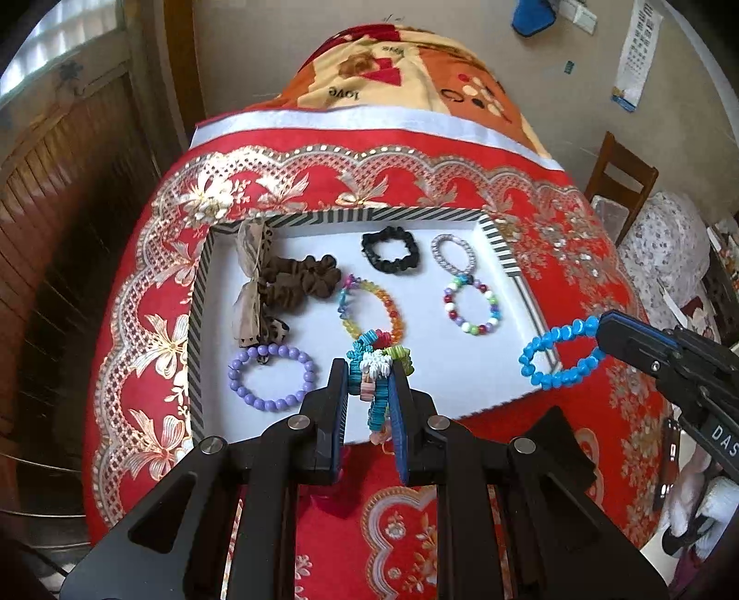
Report the depth value at point x=138, y=390.
20.1 cm

Can you tell me whether point x=305, y=236 or point x=476, y=127 is closer to the camera?
Point x=305, y=236

Estimate how far from the lens point x=148, y=381 is.
20.8 cm

Camera-wise, point x=248, y=472 or point x=178, y=327, which is closer?
Point x=248, y=472

How far is point x=305, y=236 away from point x=138, y=390?
24.7 cm

Tell me the distance from the viewpoint to point x=447, y=64.
46.0 cm

If you stretched a string from point x=476, y=127 straight to point x=248, y=472, how long would it be?
53.6 cm

